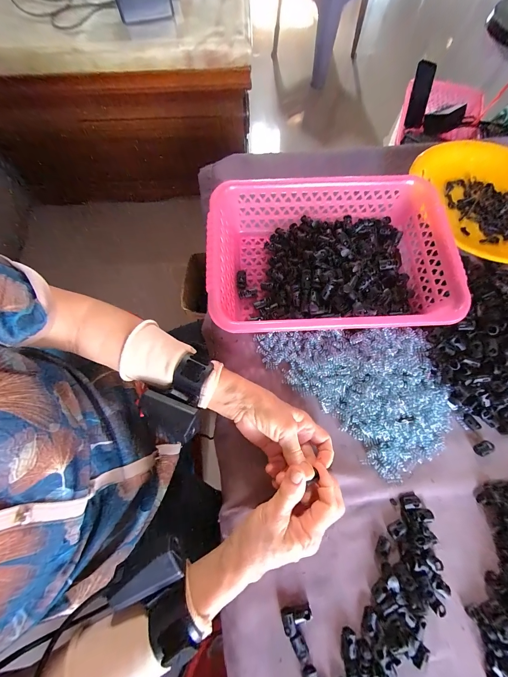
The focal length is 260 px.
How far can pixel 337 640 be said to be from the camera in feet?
0.884

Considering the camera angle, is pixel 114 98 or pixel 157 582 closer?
pixel 157 582

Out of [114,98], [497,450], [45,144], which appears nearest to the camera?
[497,450]

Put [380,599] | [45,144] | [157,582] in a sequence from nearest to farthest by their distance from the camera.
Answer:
[157,582], [380,599], [45,144]

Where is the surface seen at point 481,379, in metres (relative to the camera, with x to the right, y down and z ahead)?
(0.276, 0.050, 0.312)

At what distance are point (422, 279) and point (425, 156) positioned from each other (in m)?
0.234

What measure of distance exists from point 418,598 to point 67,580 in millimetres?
346

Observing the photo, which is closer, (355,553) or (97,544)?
(97,544)

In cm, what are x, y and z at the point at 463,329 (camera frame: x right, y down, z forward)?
(26.3, -1.1, 32.2)

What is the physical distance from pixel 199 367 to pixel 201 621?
0.741 ft

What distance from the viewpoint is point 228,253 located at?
1.174ft

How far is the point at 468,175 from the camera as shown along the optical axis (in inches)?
17.39

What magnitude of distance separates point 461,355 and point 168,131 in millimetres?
954

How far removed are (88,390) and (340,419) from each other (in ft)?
1.019

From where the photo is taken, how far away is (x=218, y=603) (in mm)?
232

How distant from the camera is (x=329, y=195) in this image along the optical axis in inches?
14.48

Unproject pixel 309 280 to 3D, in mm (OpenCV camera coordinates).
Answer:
(72, -75, 331)

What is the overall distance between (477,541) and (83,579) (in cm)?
44.4

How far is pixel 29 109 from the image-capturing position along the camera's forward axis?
71.0cm

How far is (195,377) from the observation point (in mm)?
288

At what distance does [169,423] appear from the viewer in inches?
14.98

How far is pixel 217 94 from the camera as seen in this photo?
0.694 meters
